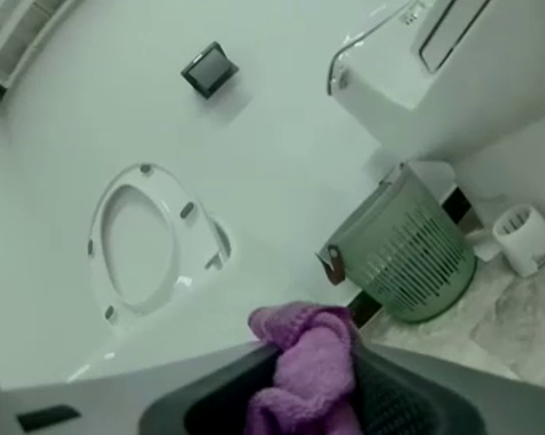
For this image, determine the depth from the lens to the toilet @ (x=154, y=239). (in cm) ~53.6 cm
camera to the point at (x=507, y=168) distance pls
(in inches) ~13.3 in
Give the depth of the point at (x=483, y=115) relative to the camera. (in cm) ~27.4 cm
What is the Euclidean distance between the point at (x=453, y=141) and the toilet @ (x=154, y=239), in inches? ~26.2 in
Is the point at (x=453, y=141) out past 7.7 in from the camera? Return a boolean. true
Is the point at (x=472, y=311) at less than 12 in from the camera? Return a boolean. false
